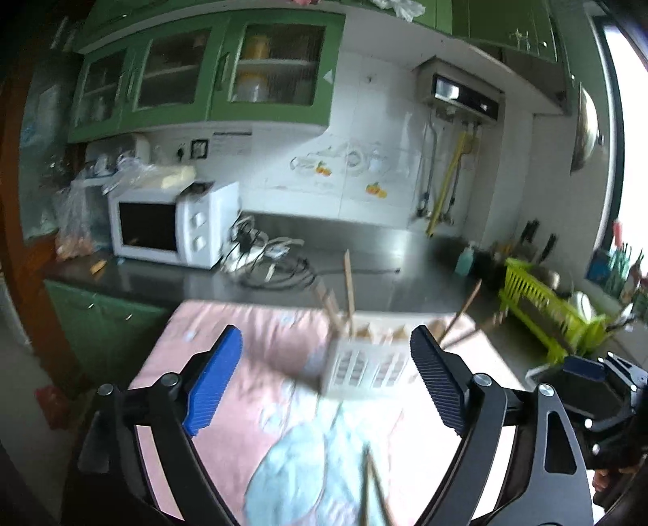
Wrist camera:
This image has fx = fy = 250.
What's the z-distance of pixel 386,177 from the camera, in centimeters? That's 102.7 cm.
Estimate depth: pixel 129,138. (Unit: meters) It's about 0.671 m away.
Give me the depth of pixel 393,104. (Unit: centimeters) About 89.3 cm from the camera.
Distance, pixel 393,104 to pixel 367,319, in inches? About 37.3 in apart.
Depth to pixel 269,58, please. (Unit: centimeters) Its depth is about 57.8 cm.
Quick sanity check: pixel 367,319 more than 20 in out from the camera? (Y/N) N
